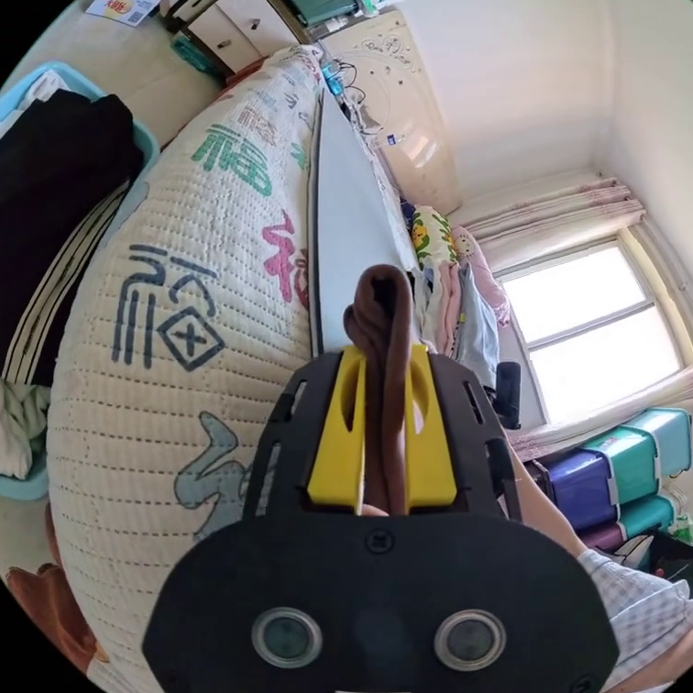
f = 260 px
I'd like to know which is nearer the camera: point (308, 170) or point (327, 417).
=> point (327, 417)
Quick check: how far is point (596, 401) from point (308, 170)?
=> 2.44 m
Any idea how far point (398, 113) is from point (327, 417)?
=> 2.26 m
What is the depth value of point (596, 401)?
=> 1.41 m
